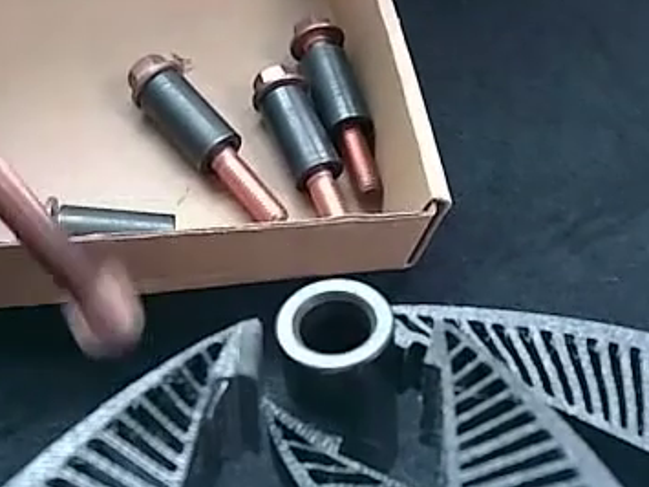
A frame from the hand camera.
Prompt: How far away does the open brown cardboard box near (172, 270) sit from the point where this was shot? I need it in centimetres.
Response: ~22.7 cm.

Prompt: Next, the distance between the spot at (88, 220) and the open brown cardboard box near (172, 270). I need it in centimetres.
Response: ~2.9 cm.

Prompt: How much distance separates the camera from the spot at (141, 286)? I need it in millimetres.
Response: ~231 mm.

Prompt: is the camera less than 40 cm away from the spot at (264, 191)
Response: Yes.

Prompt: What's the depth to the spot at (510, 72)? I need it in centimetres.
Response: ~28.6 cm.

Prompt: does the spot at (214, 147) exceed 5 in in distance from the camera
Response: Yes.

